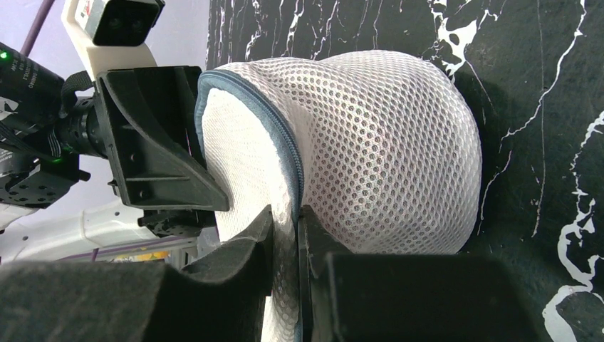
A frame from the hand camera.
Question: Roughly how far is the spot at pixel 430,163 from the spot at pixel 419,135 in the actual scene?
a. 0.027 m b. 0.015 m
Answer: b.

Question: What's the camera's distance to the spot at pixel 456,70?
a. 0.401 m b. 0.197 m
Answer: b.

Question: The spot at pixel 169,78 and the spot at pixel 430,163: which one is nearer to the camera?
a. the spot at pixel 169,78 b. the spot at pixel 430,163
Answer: b.

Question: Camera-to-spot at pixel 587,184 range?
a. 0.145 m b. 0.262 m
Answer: a.

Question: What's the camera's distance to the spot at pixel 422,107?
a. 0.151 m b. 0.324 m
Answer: a.

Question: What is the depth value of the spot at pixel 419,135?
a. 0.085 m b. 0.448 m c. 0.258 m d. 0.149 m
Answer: d.

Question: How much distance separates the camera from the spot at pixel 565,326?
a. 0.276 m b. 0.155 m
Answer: b.

